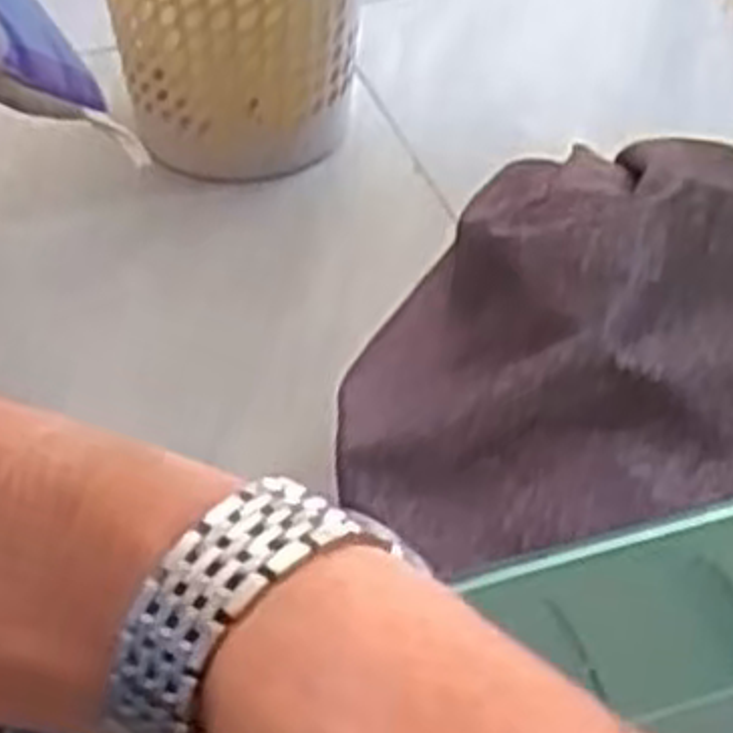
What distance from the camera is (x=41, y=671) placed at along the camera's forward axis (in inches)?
9.66

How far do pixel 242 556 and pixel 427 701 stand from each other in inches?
1.50

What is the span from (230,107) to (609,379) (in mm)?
538

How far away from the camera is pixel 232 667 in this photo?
0.216 m

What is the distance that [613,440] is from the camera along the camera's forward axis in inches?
30.12

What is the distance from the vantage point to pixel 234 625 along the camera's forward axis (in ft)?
0.720

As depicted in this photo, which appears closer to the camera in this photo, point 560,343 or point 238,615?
point 238,615

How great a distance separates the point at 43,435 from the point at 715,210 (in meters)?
0.602

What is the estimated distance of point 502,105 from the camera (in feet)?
5.181

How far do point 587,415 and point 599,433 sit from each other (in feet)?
0.038

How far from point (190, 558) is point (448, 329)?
69.5cm

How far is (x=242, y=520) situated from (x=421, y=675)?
3.9cm

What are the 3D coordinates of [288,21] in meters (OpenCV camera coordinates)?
(-0.060, -0.264, 1.124)

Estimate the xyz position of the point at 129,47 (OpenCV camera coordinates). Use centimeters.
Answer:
(-19.2, -25.8, 117.8)

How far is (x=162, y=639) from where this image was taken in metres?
0.222

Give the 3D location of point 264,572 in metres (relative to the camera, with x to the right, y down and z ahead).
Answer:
(-0.016, 0.032, 0.224)

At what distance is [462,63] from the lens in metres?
1.570

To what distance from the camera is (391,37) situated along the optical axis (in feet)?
5.169

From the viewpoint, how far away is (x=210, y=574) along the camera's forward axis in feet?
0.735
